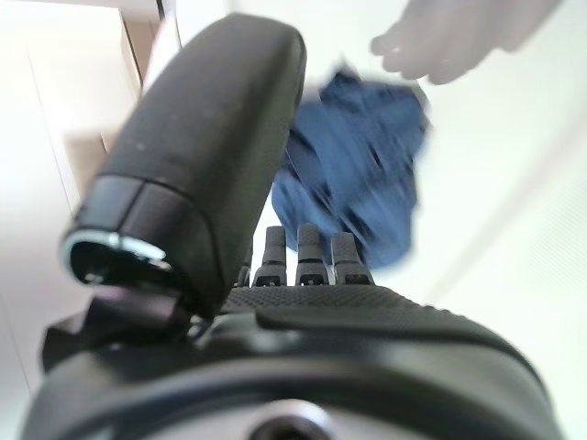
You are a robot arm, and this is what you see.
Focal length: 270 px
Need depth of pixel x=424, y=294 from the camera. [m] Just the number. 0.364
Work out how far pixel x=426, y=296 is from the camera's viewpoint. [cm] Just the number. 36.2
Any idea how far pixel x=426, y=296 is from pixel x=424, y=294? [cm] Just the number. 0.3
